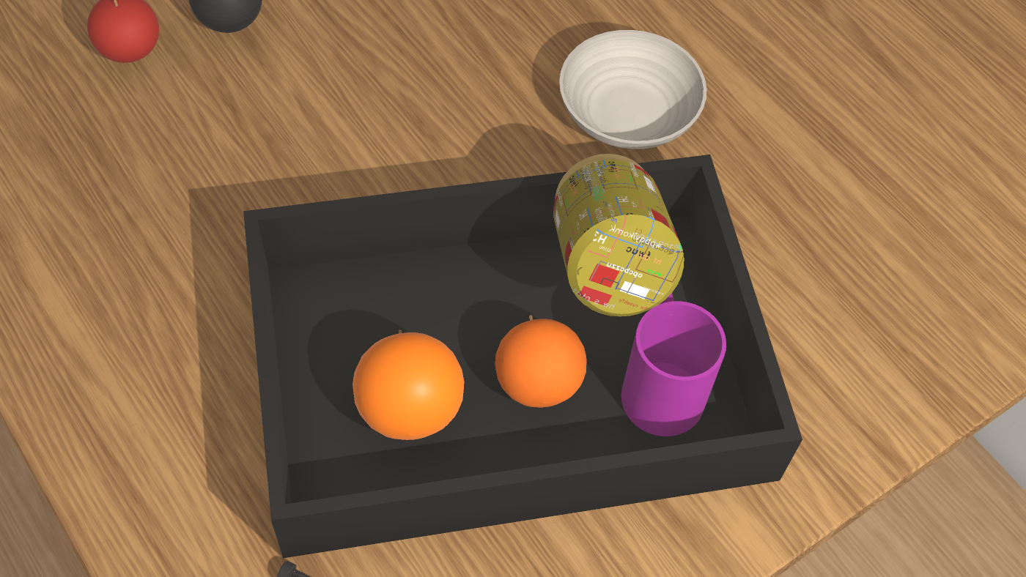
Measured point to point, pixel [445, 110] and the bowl at pixel [632, 88] are 17.3 cm apart.
The depth at the jar at pixel [616, 236] is 92.1 cm.
The estimated depth of the mug at pixel [674, 352] from the camera is 102.3 cm.
distance from the jar at pixel [616, 236] to the mug at pixel [674, 352] is roughly 14.5 cm
In this photo, of pixel [547, 498] and pixel [899, 68], the more distant one is pixel [899, 68].
The camera sees the bowl at pixel [632, 88] at a depth of 119.1 cm.
distance from pixel [336, 382] to pixel [886, 458] is roughly 43.5 cm
The camera sees pixel [336, 382] at a depth of 102.2 cm.
